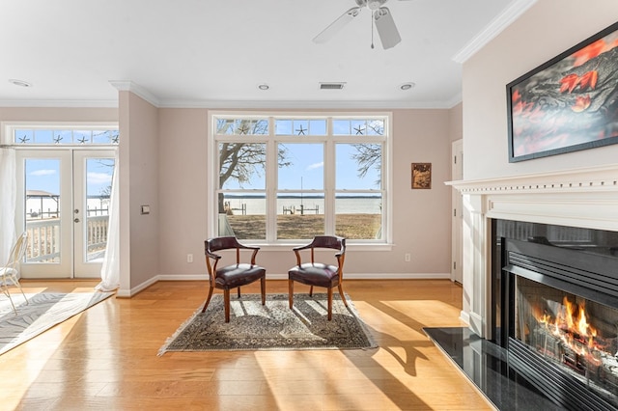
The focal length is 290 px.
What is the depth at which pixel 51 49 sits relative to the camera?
287cm

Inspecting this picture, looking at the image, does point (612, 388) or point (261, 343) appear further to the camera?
point (261, 343)

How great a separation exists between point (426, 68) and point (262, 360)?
337 cm

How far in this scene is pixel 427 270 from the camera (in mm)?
4387

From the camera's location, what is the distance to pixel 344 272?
4359mm

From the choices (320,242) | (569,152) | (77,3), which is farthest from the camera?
(320,242)

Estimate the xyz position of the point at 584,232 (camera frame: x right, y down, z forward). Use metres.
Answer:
(1.58, 0.15, 1.66)

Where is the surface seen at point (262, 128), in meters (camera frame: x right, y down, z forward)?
(-0.72, -1.18, 4.45)

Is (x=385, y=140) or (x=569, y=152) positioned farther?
(x=385, y=140)

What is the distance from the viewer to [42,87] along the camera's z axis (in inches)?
149

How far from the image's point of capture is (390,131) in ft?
14.4

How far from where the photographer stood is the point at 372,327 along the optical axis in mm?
2789

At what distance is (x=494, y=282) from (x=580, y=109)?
145cm

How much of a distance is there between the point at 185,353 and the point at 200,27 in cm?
273

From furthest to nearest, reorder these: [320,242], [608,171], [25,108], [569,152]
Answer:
[25,108]
[320,242]
[569,152]
[608,171]

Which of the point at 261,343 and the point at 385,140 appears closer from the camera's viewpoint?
the point at 261,343

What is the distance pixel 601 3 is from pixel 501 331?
89.1 inches

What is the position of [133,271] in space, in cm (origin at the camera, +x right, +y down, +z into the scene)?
(-226, 85, 374)

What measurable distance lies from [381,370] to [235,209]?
3.13 meters

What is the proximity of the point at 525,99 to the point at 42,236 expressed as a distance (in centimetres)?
619

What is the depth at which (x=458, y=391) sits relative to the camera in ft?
6.20

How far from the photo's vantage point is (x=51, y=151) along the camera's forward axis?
170 inches

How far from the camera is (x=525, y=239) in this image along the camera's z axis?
2127 millimetres
